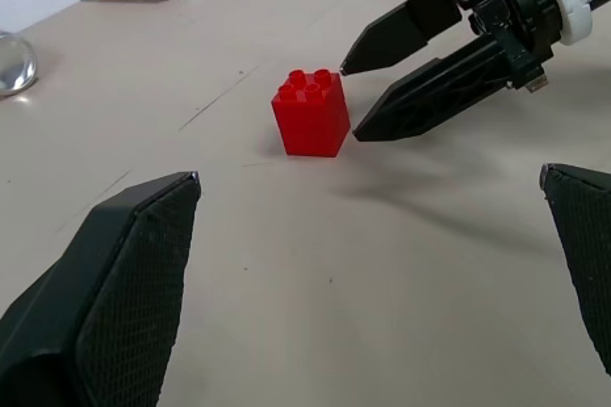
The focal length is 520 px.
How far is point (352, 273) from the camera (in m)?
0.222
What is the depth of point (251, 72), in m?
0.397
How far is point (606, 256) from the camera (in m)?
0.079
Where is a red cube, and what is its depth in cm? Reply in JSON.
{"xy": [310, 114], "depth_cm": 27.3}
